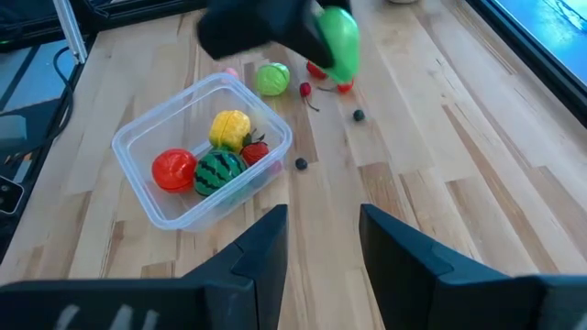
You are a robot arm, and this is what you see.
depth to the point at x=288, y=186 (meters) = 0.367
straight-line distance the point at x=288, y=186 to the point at x=418, y=295 (meters) = 0.305
the point at x=290, y=171 depth from viewpoint (meters) = 0.379
the point at x=290, y=171 ↔ the point at x=388, y=267 distance (meters) = 0.302
greater camera distance (the point at x=525, y=205, the point at x=418, y=295) = point at x=525, y=205
the point at x=388, y=267 camera range (meters) = 0.079
camera-to-point at x=152, y=126 distance (meters) = 0.373
